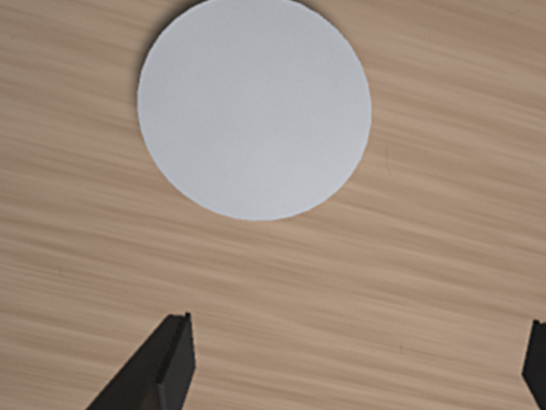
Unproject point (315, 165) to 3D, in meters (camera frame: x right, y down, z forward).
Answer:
(0.020, -0.019, 0.214)

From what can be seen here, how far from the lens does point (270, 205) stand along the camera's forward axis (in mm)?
224

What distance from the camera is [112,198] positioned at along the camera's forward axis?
0.233 meters

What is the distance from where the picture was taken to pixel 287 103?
0.202 metres

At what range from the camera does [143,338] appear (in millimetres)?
270

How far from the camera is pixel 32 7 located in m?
0.197

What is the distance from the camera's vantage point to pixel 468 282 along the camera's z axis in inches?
9.46

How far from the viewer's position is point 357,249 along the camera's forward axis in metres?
0.236

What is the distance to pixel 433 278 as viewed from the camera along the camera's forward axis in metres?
0.240
